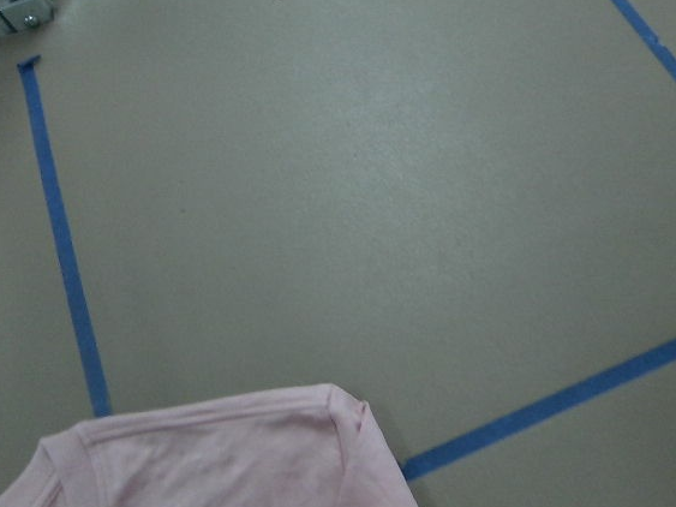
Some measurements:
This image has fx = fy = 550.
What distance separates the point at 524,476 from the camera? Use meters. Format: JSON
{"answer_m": 0.269}
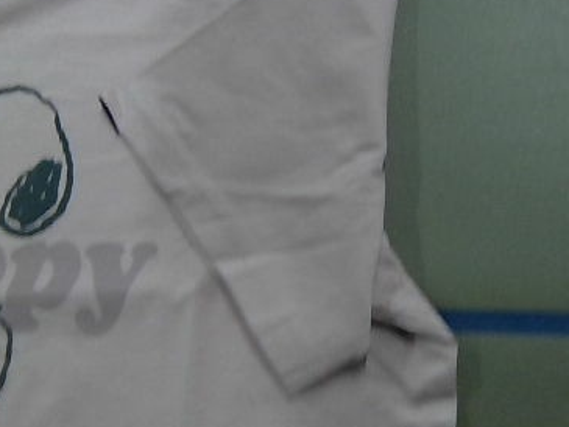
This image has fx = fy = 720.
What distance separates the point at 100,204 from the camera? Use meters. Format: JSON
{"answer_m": 0.357}
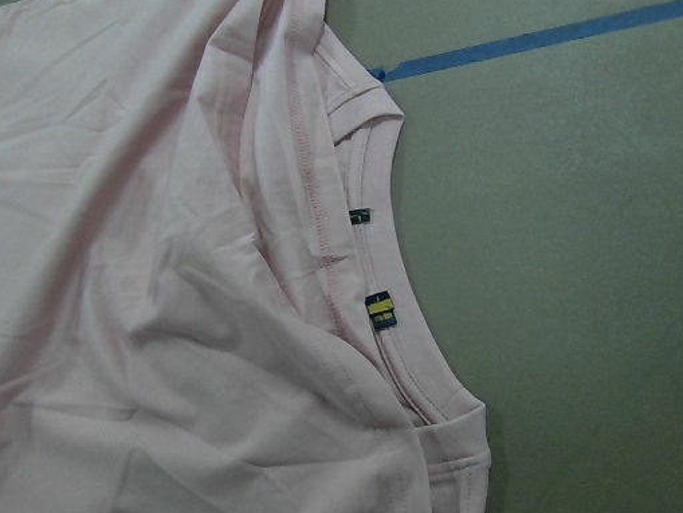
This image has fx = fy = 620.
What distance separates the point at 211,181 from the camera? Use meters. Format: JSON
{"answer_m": 0.312}
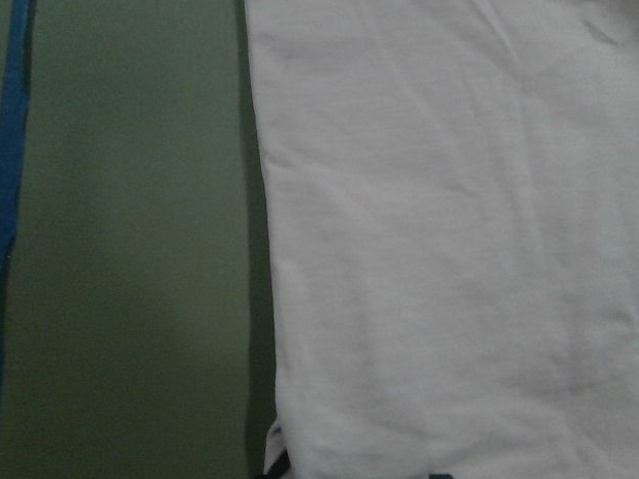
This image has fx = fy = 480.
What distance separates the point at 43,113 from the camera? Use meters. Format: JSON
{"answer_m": 0.178}
